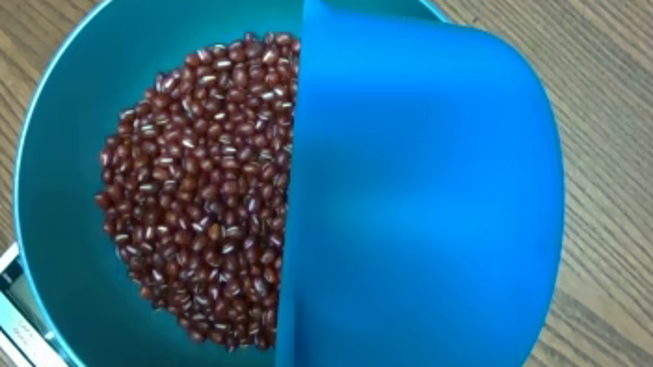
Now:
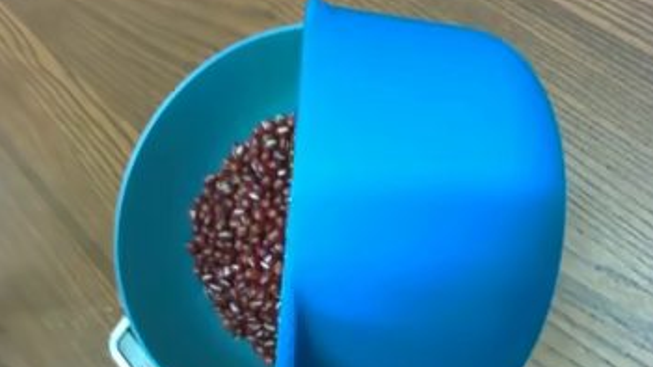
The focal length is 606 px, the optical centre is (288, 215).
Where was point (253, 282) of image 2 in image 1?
[184, 247]
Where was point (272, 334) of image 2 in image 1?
[204, 309]
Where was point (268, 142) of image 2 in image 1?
[205, 77]
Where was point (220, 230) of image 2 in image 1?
[141, 181]
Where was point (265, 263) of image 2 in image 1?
[198, 226]
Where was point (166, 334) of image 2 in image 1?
[82, 315]
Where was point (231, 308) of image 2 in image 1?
[153, 275]
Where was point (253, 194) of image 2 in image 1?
[186, 141]
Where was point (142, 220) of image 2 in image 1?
[46, 168]
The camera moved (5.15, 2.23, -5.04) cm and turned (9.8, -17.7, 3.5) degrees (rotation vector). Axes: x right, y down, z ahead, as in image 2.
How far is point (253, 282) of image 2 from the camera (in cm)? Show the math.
In image 1: (184, 247)
Lens distortion: small
With the camera's turn undone = (184, 247) rotated by (-9.8, 17.7, -3.5) degrees = (378, 354)
Parallax in x = 378 - 253 = 125 px
Pixels from centre = 378 - 288 = 90 px
Depth = (focal length * move right - pixels from centre * move ahead) / parallax = (606 * 5.15 - 90 * (-5.04)) / 125 = (3120.9 - (-453.6)) / 125 = 3574.5 / 125 = 28.6 cm
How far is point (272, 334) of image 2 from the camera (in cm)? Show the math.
In image 1: (204, 309)
Lens distortion: small
With the camera's turn undone = (204, 309) rotated by (-9.8, 17.7, -3.5) degrees = (403, 420)
Parallax in x = 403 - 272 = 131 px
Pixels from centre = 403 - 288 = 115 px
Depth = (focal length * move right - pixels from centre * move ahead) / parallax = (606 * 5.15 - 115 * (-5.04)) / 131 = (3120.9 - (-579.6)) / 131 = 3700.5 / 131 = 28.2 cm
